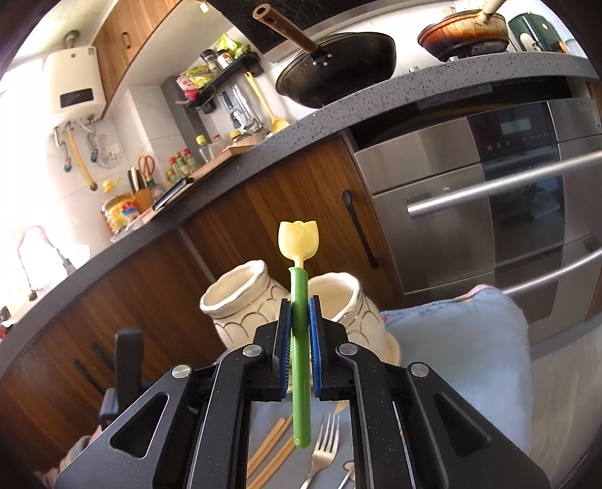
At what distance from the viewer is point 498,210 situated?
0.930ft

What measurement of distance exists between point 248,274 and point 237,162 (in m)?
0.233

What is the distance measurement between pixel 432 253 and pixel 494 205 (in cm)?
14.8

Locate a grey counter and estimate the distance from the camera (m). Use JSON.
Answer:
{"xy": [376, 98], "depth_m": 0.260}

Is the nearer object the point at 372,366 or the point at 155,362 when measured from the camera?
the point at 372,366

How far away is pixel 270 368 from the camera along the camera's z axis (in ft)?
0.240

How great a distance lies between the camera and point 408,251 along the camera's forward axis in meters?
0.386

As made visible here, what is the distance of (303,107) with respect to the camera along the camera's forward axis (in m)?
0.824

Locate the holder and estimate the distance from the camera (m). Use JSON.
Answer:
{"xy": [241, 301], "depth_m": 0.198}

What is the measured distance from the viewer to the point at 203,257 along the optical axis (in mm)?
594

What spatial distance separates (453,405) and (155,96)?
141.1cm

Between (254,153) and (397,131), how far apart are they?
24.3 cm

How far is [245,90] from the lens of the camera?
32.22 inches

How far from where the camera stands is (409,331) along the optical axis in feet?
0.792

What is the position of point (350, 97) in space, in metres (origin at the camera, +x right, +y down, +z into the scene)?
(0.069, -0.214, 0.272)

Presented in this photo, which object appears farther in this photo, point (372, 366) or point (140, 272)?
point (140, 272)

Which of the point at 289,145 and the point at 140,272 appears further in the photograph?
the point at 140,272

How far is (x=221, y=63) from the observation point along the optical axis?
2.294 ft

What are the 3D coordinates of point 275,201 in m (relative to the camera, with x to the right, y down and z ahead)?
(-0.049, -0.090, 0.431)

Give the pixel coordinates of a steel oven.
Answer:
(508,211)
